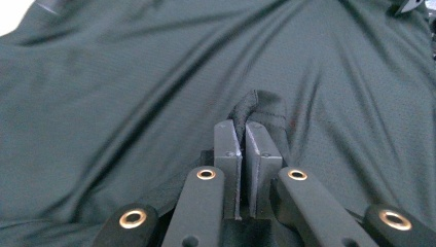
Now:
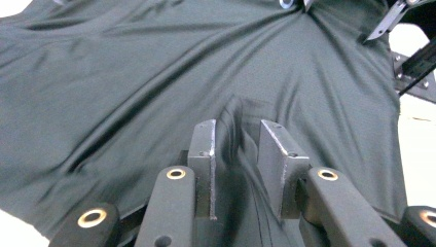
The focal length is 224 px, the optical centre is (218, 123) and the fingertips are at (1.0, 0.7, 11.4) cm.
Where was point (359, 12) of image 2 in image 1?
out of view
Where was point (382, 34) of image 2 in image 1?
[419, 3]
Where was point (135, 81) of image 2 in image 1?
[139, 92]
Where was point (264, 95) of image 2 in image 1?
[282, 92]
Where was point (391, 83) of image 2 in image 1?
[431, 63]
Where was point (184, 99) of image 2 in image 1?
[194, 107]
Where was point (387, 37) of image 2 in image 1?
[423, 5]
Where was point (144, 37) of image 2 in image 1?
[144, 39]
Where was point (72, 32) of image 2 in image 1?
[68, 42]
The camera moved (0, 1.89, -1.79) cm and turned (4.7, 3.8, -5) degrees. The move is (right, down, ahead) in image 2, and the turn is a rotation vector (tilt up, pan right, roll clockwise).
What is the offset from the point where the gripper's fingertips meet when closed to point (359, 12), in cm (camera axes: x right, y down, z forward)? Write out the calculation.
Match in image 1: out of view, so can't triangulate
Estimated depth ~ 25.4 cm
Right of the camera ~ 16.2 cm
Down from the camera ~ -12.7 cm
From the fingertips = (right, down, depth) - fingertips = (16.2, -12.7, 25.4) - (1.0, 0.7, 11.4) = (15.2, -13.4, 14.0) cm
Between the fingers? no
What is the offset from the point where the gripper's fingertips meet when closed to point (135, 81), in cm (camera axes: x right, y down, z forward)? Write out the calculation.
Match in image 1: (139, 92)
Lens distortion: small
Corrected for the turn = (139, 92) rotated by (-4.7, -3.8, 5) degrees = (125, 102)
Shift in y = 102 - 81 = 21 px
Pixels from centre = 102 - 123 = -21 px
Depth = (focal length * move down - pixels from centre * move ahead) / shift = (224 * 1.89 - (-21) * (-1.79)) / 21 = (423.36 - 37.59) / 21 = 385.77 / 21 = 18.4 cm
Right of the camera = (x - centre x) * depth / focal length = (135 - 218) * 18.4 / 224 = -6.8 cm
Down from the camera = (y - centre y) * depth / focal length = (81 - 123) * 18.4 / 224 = -3.4 cm
From the fingertips = (right, down, depth) - fingertips = (-6.8, -3.4, 18.4) - (1.0, 0.7, 11.4) = (-7.8, -4.1, 7.0) cm
Between the fingers? no
